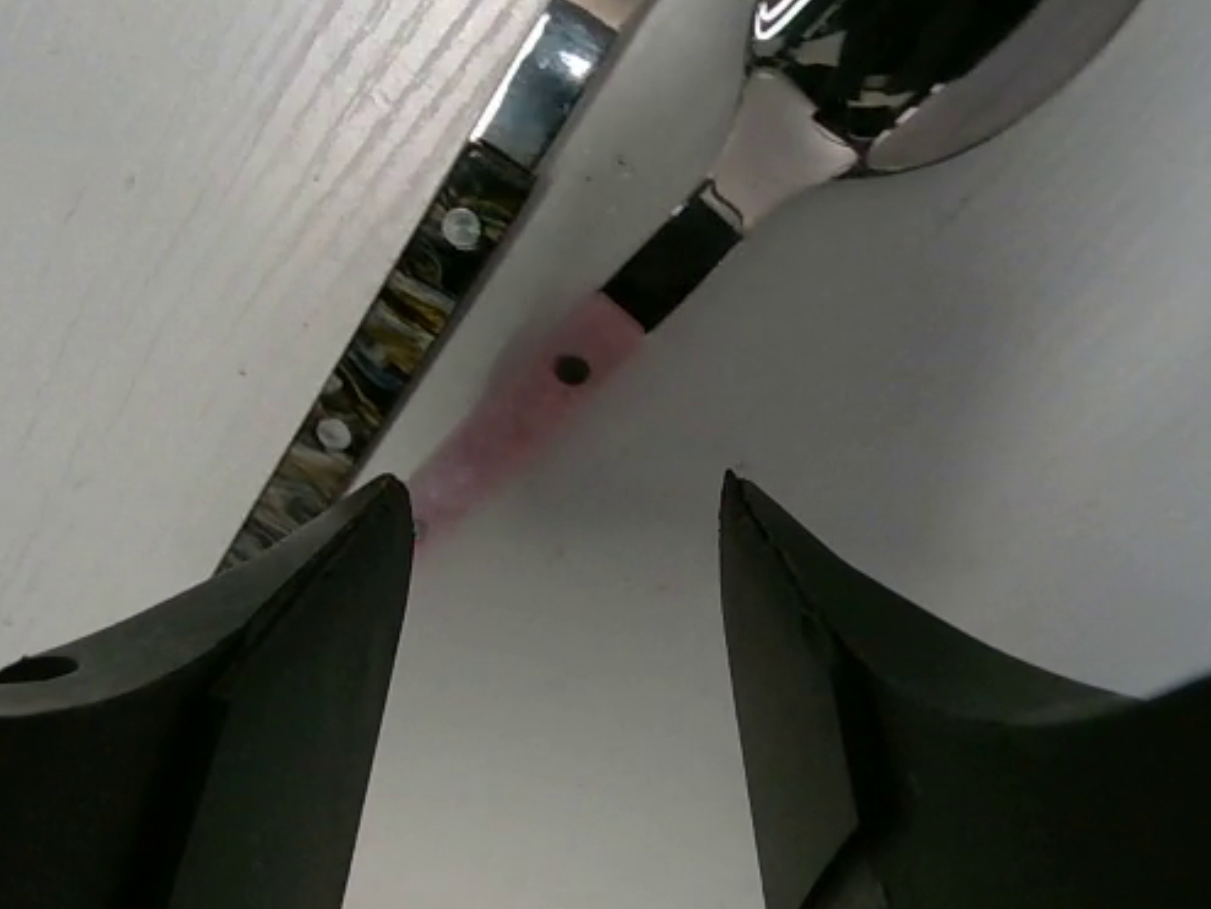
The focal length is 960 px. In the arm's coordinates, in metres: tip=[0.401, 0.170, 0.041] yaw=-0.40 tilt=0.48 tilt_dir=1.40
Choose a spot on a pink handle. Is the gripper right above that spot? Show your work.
Pink handle: pixel (533, 407)
Spot straight below the gripper: (588, 428)
Gap right in the image: about -0.009 m
Gap up in the image: about 0.005 m
Image right, in the arm's axes = (cos(yaw), sin(yaw)) = (cos(-0.40), sin(-0.40)) = (0.921, -0.389)
Image up, in the arm's axes = (-sin(yaw), cos(yaw)) = (0.389, 0.921)
Move = gap right * image right + gap up * image up = -0.009 * (0.921, -0.389) + 0.005 * (0.389, 0.921) = (-0.006, 0.008) m
Target = tip + move = (0.401, 0.170) + (-0.006, 0.008) = (0.395, 0.178) m
Length of the move = sqrt((-0.006)^2 + 0.008^2) = 0.010 m
Lined up (within 0.02 m)? 0.010 < 0.02, so yes
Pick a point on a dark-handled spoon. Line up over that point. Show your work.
Dark-handled spoon: pixel (435, 260)
Spot straight below the gripper: (588, 428)
Gap right in the image: about -0.023 m
Gap up in the image: about 0.033 m
Image right, in the arm's axes = (cos(yaw), sin(yaw)) = (cos(-0.40), sin(-0.40)) = (0.921, -0.389)
Image up, in the arm's axes = (-sin(yaw), cos(yaw)) = (0.389, 0.921)
Move = gap right * image right + gap up * image up = -0.023 * (0.921, -0.389) + 0.033 * (0.389, 0.921) = (-0.008, 0.039) m
Target = tip + move = (0.401, 0.170) + (-0.008, 0.039) = (0.393, 0.209) m
Length of the move = sqrt((-0.008)^2 + 0.039^2) = 0.040 m
Lined up to begin with (within 0.02 m)? 0.040 >= 0.02, so no
